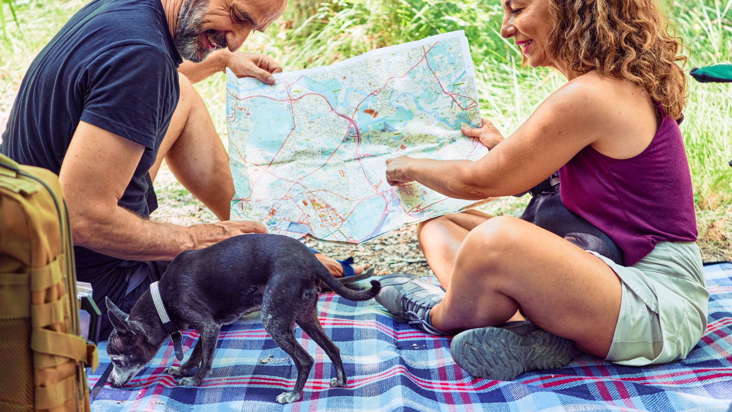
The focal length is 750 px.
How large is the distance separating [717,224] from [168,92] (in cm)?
307

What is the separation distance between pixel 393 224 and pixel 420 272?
1.07 meters

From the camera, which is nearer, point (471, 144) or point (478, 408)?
point (478, 408)

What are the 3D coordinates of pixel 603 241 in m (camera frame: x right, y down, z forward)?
(0.82, 0.12, 2.56)

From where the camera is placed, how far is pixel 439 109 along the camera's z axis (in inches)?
124

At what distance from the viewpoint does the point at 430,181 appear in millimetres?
2779

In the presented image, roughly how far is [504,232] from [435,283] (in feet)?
3.36

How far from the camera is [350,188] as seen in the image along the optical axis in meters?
3.10

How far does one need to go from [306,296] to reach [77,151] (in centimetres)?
83

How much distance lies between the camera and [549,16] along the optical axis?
2.54m

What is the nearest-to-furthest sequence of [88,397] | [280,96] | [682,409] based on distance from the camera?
[88,397]
[682,409]
[280,96]

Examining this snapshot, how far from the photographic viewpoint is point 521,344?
245 cm

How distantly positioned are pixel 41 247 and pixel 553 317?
5.09 ft

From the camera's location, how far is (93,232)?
2417 mm

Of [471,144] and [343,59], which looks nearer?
[471,144]

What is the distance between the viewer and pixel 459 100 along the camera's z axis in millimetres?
3118

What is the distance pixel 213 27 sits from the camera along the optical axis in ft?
8.66

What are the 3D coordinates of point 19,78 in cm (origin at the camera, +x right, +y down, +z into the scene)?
(-273, -101, 595)

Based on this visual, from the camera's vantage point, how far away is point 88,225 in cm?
240

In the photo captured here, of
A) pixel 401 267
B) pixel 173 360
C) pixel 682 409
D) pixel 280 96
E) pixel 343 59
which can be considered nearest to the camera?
pixel 682 409

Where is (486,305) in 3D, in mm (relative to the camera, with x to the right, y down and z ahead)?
(402, 333, 2500)

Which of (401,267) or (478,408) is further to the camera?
(401,267)

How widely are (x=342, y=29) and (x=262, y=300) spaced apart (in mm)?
4115
